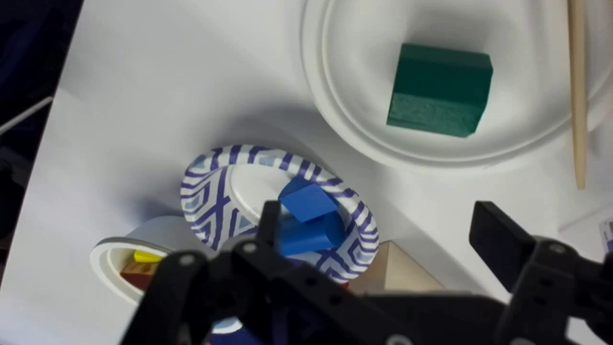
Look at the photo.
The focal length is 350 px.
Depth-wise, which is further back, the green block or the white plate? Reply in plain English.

Of the green block and the white plate, the one with the larger depth is the white plate.

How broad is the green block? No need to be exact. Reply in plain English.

For the green block, the width is 4 centimetres.

